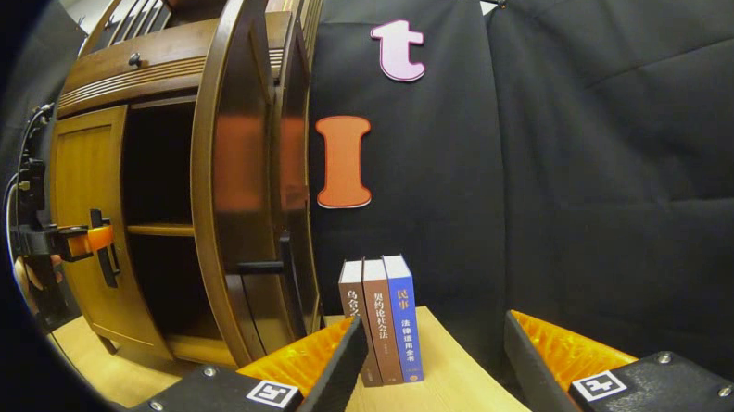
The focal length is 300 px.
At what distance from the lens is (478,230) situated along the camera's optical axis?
975 mm

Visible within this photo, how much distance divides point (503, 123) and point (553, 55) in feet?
1.186

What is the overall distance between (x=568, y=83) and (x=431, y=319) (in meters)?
0.936

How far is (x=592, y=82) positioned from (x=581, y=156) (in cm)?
25.6

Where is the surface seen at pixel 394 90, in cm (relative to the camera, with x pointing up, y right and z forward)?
(46.3, 8.5, 96.7)

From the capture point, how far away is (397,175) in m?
0.974

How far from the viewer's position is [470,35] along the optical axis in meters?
0.980

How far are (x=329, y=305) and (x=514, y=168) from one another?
857 millimetres

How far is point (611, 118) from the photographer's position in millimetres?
555

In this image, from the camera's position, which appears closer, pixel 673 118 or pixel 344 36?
pixel 673 118

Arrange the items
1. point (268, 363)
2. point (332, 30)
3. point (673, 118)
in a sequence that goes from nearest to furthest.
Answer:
point (268, 363) < point (673, 118) < point (332, 30)

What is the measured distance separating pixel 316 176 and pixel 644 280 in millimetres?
1023

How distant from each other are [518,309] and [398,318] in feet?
2.233

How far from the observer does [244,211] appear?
0.312 metres

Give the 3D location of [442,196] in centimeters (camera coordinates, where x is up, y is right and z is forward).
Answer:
(3.4, 25.5, 97.5)

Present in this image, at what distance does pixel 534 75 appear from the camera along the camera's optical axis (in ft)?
2.730

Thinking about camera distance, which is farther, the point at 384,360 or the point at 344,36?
the point at 344,36

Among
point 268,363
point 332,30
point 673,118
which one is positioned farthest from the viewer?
point 332,30

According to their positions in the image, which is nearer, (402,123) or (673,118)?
(673,118)

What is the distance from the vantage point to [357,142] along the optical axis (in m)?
0.958

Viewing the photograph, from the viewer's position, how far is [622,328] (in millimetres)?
503

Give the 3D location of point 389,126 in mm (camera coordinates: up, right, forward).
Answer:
(307, 72, 969)

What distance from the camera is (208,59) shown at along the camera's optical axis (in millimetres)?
212
